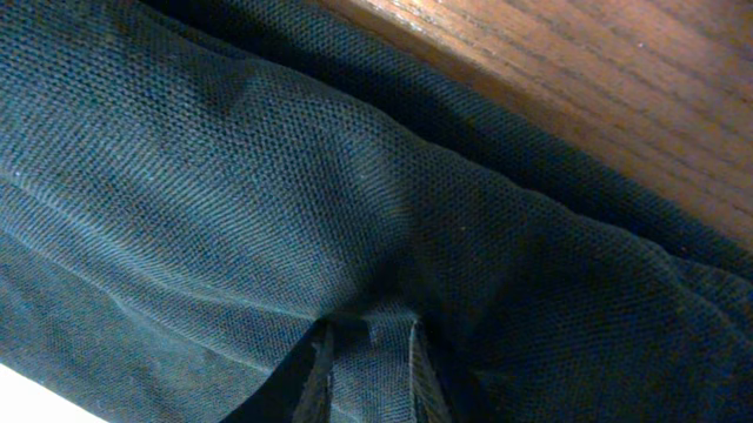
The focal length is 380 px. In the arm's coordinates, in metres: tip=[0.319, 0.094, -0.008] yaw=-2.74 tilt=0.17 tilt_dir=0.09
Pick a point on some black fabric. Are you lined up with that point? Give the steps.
Black fabric: pixel (239, 200)
Going straight down, the gripper lands at: (373, 346)
Error right in the picture ≈ -0.027 m
Error up in the picture ≈ 0.040 m
Picture right, in the arm's axes = (cos(yaw), sin(yaw)) = (cos(-2.74), sin(-2.74)) = (-0.920, -0.391)
Picture up, in the arm's axes = (-sin(yaw), cos(yaw)) = (0.391, -0.920)
Move = error right * picture right + error up * picture up = -0.027 * (-0.920, -0.391) + 0.040 * (0.391, -0.920) = (0.040, -0.026) m
Goal = tip + move = (0.319, 0.094) + (0.040, -0.026) = (0.359, 0.068) m
Distance to move = sqrt(0.040^2 + (-0.026)^2) = 0.048 m
Lined up (within 0.02 m)? 0.048 >= 0.02, so no
